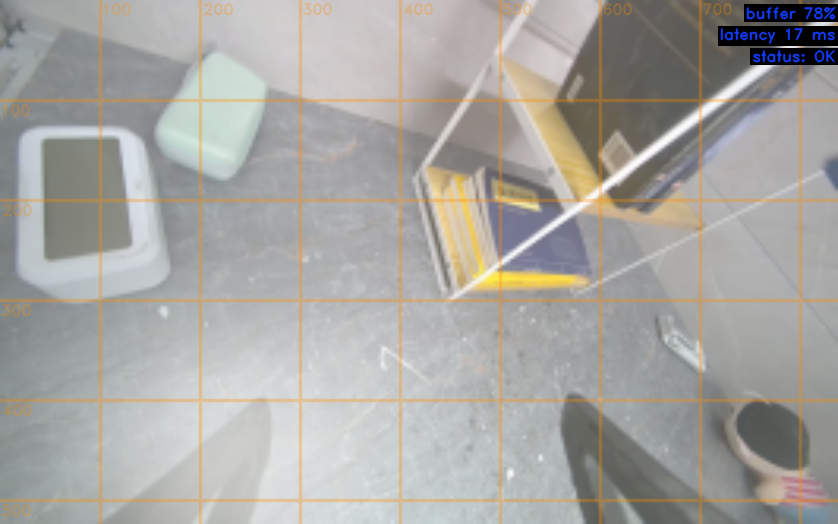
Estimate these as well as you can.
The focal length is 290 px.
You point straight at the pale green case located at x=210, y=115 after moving 222 mm to the left and 67 mm up.
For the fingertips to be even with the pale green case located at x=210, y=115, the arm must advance 288 mm.
